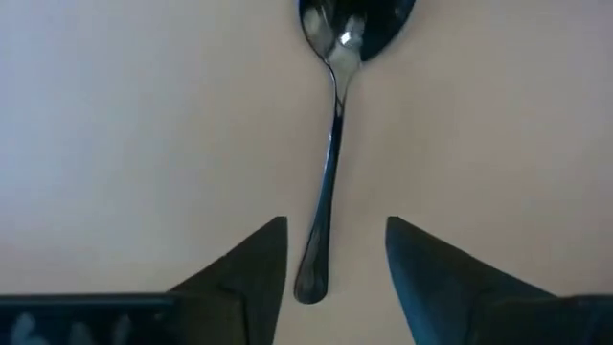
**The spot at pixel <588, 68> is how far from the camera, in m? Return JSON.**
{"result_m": 0.123}

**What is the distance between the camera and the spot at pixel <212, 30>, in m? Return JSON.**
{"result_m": 0.103}

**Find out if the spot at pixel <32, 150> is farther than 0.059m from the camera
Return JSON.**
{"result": true}

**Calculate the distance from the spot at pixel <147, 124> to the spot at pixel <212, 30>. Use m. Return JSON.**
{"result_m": 0.042}

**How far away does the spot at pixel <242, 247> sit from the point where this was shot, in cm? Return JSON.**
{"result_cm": 7.9}

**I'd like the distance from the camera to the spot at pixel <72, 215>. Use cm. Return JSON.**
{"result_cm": 12.6}

